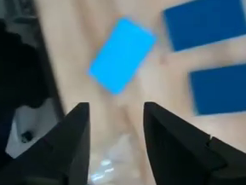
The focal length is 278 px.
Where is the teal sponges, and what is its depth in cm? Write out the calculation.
Location: (234, 86)
Edge pixels: (230, 66), (236, 111)
Apparent size = √((236 − 230)² + (111 − 66)²) = 45 px
True size ≈ 6.3 cm
Depth = focal length × true size / apparent size = 278 × 6.3 / 45 = 38.9 cm
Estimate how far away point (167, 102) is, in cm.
41.9
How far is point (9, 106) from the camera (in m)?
0.866
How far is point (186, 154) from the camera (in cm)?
6.9
